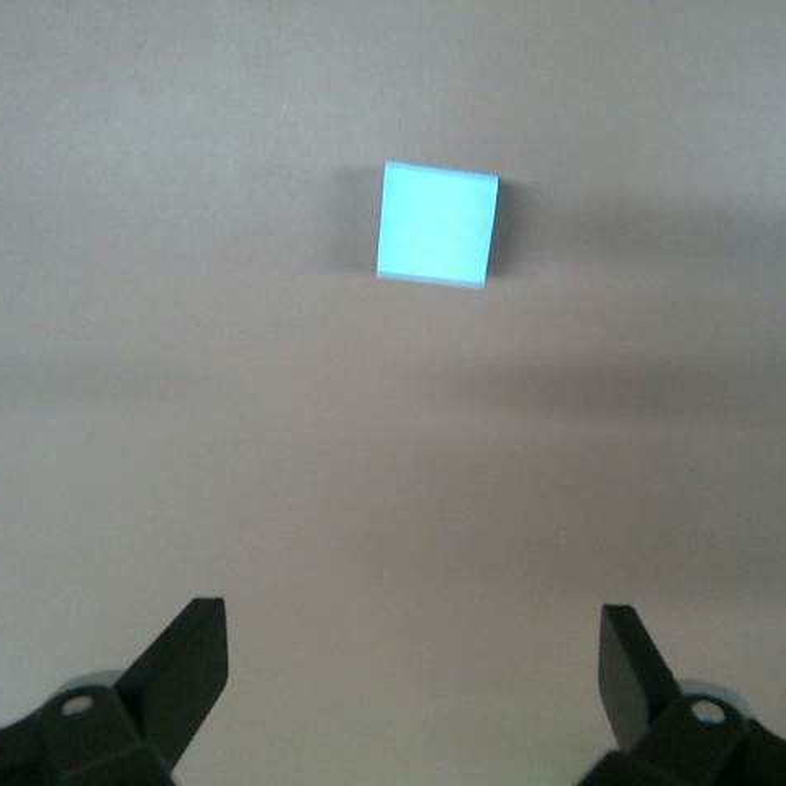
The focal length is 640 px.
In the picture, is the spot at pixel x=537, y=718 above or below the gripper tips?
Below.
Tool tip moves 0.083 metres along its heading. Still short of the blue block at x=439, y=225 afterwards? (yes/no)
Yes
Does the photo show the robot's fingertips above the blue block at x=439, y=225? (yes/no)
No.
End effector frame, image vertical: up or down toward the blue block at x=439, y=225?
Up.
